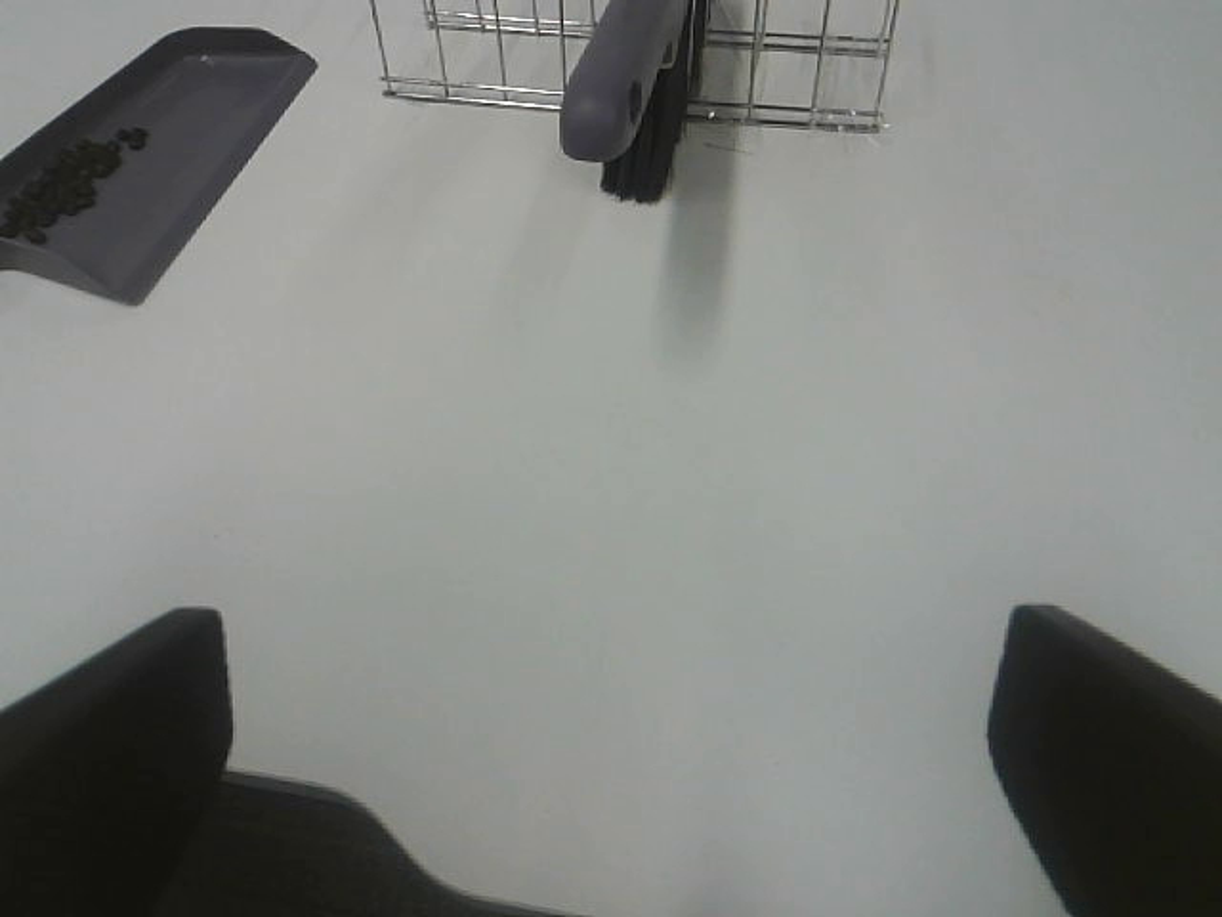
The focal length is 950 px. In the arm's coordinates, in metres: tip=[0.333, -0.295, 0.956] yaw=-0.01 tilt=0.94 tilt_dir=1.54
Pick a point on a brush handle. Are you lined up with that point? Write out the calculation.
Brush handle: at (634, 37)
Going straight down, the gripper lands at: (582, 907)
Offset right in the picture ≈ 0.017 m
Offset up in the picture ≈ 0.289 m
Picture right, in the arm's axes = (cos(yaw), sin(yaw)) = (cos(-0.01), sin(-0.01)) = (1.000, -0.010)
Picture up, in the arm's axes = (-sin(yaw), cos(yaw)) = (0.010, 1.000)
Move = offset right · picture right + offset up · picture up = 0.017 · (1.000, -0.010) + 0.289 · (0.010, 1.000) = (0.020, 0.289) m
Goal = tip + move = (0.333, -0.295) + (0.020, 0.289) = (0.353, -0.006) m
Distance to move = √(0.020² + 0.289²) = 0.290 m
Lined up (within 0.02 m)? 0.290 ≥ 0.02, so no
